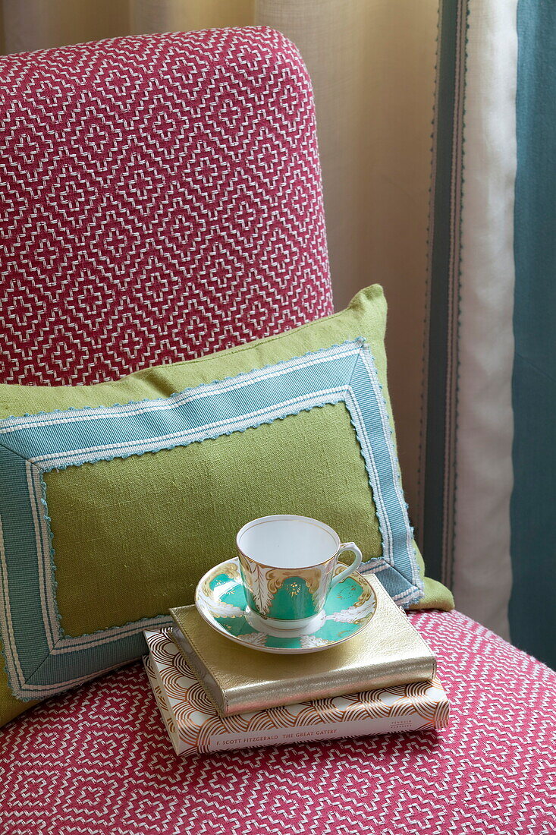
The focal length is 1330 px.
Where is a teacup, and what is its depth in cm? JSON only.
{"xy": [290, 570], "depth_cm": 96.6}
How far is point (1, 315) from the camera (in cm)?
111.2
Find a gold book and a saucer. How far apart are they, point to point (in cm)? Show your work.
Gold book: at (308, 669), depth ≈ 97.5 cm
Saucer: at (264, 639), depth ≈ 98.6 cm
Gap in the image plane ≈ 3.9 cm
Depth gap = 98.6 - 97.5 = 1.1 cm
Distance = √(gap in the image plane² + depth gap²) = √(3.9² + 1.1²) = 4.1 cm
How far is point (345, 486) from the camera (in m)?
1.087
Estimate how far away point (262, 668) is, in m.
0.973
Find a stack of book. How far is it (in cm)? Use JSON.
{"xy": [291, 684], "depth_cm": 96.3}
